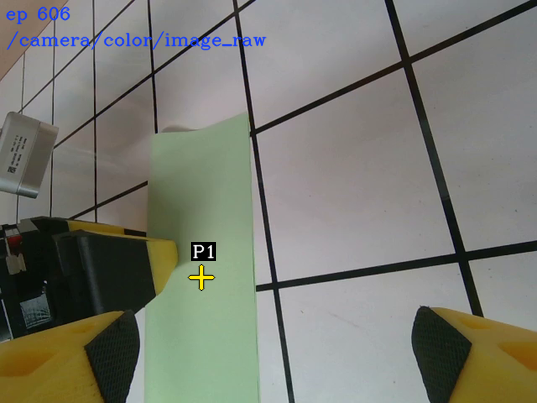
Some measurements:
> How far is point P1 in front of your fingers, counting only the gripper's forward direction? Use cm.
roughly 11.7 cm
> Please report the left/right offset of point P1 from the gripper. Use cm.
left 4.9 cm
